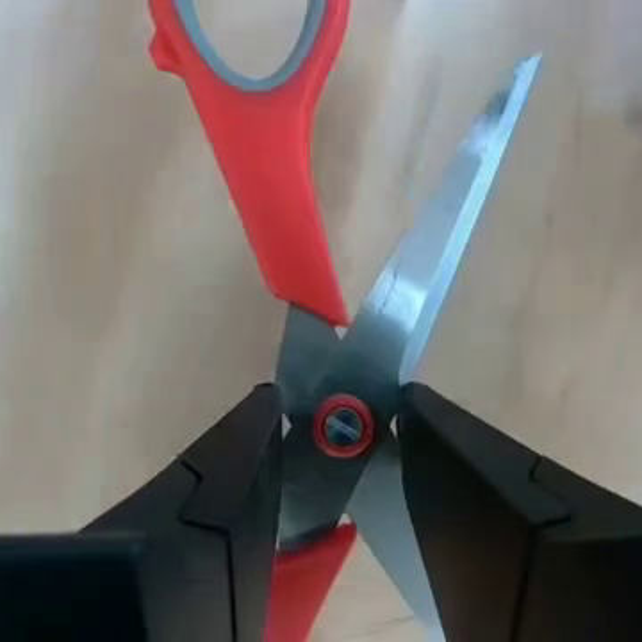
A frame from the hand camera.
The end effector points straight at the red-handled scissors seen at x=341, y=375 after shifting 0 centimeters left and 1 centimeter up.
